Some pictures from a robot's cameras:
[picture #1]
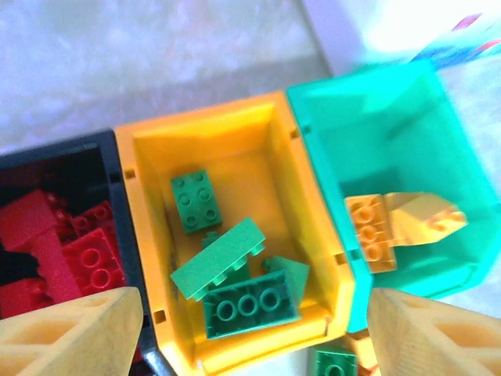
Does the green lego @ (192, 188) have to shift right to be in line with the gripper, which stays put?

yes

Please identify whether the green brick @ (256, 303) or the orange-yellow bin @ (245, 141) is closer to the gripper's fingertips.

the green brick

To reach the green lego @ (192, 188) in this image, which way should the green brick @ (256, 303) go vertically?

up

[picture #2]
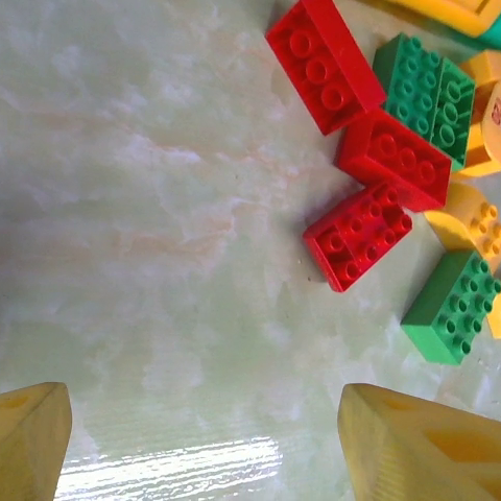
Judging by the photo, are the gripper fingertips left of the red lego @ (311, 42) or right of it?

left

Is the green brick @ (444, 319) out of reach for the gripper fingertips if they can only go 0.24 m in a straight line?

no

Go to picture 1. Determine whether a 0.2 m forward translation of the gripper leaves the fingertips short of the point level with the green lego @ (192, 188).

no

